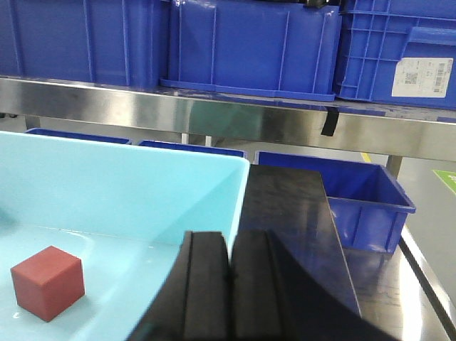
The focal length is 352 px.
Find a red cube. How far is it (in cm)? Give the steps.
Pixel: (47, 282)
Edges: (33, 255), (65, 309)
Size in pixels = √((65 − 33)² + (309 − 255)²) = 63 px
Physical size ≈ 4.7 cm
Depth = focal length × physical size / size in pixels = 352 × 4.7 / 63 = 26.3 cm
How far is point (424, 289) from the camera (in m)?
0.928
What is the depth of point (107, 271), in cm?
31.0
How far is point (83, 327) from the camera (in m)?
0.255
